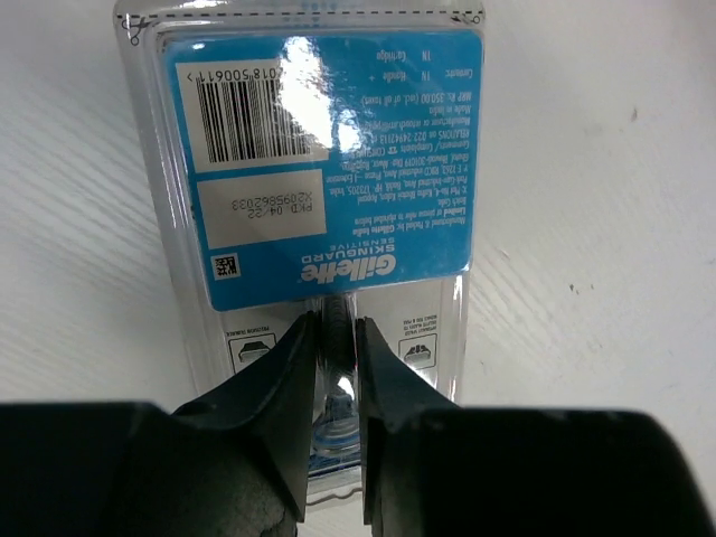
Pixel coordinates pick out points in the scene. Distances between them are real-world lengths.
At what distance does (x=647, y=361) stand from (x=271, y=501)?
21.8cm

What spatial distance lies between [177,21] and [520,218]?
5.02 inches

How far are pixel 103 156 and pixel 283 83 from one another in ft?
0.188

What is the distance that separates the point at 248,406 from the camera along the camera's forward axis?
2.97 inches

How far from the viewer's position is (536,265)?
0.576ft

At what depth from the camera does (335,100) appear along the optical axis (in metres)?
0.106

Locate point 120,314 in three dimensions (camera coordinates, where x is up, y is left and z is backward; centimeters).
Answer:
(-1.3, 7.4, -13.8)

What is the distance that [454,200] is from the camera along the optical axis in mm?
124

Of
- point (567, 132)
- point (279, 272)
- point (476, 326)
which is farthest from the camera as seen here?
point (476, 326)

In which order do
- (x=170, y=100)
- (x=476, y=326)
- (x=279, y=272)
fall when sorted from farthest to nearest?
(x=476, y=326)
(x=279, y=272)
(x=170, y=100)

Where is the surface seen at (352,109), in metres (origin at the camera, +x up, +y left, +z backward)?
(0.041, 0.001, -0.108)

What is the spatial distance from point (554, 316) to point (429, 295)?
68 mm

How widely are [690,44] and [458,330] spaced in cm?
13.2

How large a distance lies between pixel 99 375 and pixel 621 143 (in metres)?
0.204

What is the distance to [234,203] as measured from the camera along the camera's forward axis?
0.361ft

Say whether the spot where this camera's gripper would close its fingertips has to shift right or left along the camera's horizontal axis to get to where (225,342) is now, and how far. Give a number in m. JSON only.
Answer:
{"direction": "left", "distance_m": 0.036}

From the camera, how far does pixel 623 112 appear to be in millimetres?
159

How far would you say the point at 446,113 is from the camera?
114mm

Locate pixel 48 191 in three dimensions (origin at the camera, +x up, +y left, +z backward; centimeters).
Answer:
(2.3, 8.5, -12.1)

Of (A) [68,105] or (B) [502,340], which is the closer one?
(A) [68,105]

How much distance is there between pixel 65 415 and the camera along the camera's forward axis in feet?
0.110

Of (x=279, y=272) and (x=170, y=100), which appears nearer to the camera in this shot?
(x=170, y=100)

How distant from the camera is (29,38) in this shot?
10.7 cm

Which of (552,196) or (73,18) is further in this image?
(552,196)

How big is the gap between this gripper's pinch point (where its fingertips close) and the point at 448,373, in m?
0.058

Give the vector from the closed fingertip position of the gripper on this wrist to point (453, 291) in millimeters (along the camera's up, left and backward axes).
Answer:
(11, -41, -12)

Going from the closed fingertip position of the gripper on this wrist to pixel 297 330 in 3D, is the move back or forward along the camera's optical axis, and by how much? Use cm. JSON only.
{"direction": "back", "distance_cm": 2.4}
